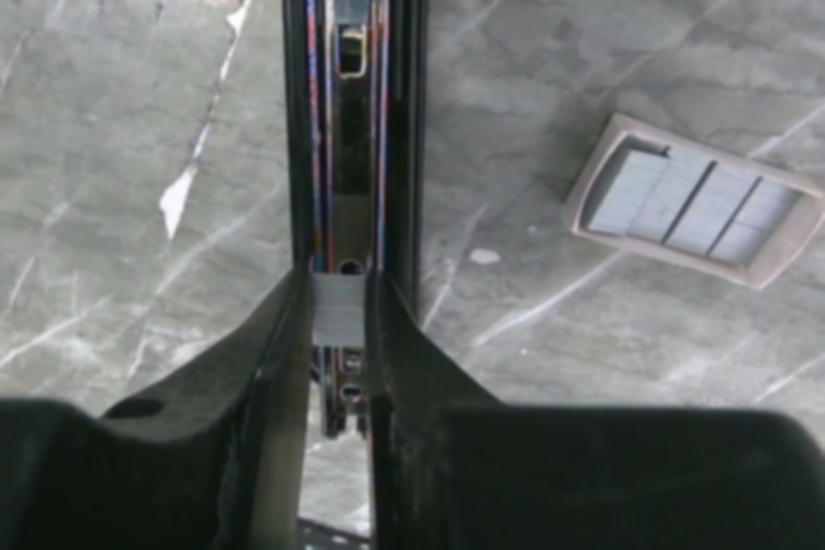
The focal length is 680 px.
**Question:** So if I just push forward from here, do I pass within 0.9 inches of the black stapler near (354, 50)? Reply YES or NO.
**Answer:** NO

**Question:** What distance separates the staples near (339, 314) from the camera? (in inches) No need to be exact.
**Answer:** I'd say 6 inches.

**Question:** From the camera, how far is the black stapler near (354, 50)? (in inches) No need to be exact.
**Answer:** About 6 inches.

